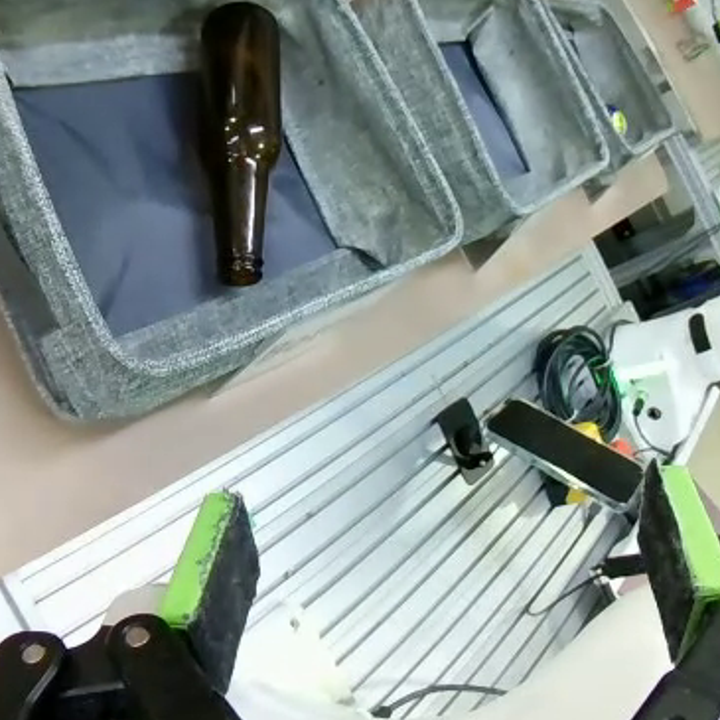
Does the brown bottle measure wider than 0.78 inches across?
Yes
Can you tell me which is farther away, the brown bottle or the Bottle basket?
The brown bottle
